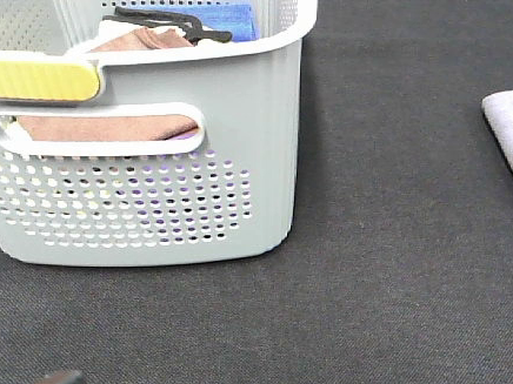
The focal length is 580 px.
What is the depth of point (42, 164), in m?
0.346
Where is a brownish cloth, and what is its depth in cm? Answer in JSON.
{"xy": [106, 128], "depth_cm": 38.2}
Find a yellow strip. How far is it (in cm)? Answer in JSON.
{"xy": [15, 78], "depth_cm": 28.9}
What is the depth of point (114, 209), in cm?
38.1
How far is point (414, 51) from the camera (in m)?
0.640
